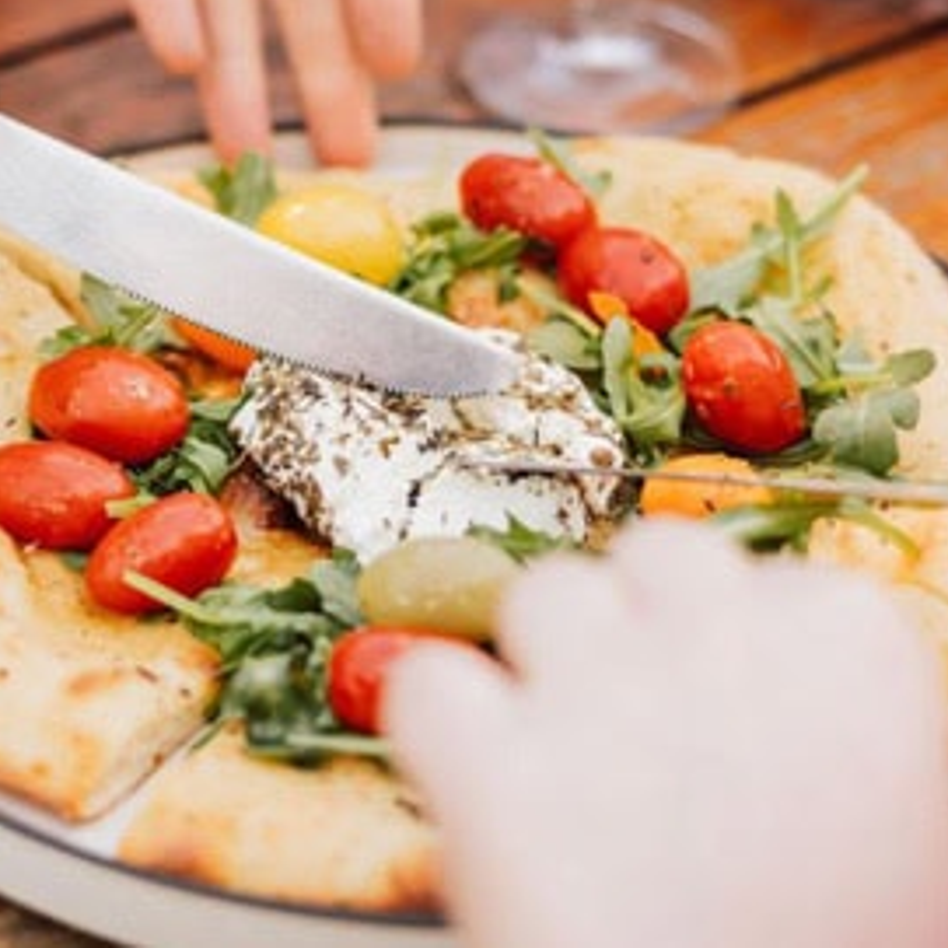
<question>camera to the flatbread pizza @ 341,515 distance pls</question>
<answer>Approximately 68.0 centimeters</answer>
<question>Does the gap between the lens and the herb-crusted cheese @ 421,456 exceed 90 centimeters?</question>
<answer>No</answer>
<question>Quick one: the surface at 78,418 nearer the lens than the surface at 330,15?</question>
<answer>Yes</answer>
<question>How far off is the serrated knife @ 152,239 from whoever took this picture?</question>
<answer>Approximately 70.9 centimeters</answer>
<question>Work out how far the surface at 512,194 is from the camera's viewpoint.</question>
<answer>Approximately 77.0 centimeters</answer>
<question>please estimate depth for the surface at 683,173</question>
<answer>Approximately 80.2 centimeters</answer>
<question>Next, the distance between the serrated knife @ 152,239 and the herb-crusted cheese @ 421,456.</question>
<answer>Approximately 6.7 centimeters</answer>
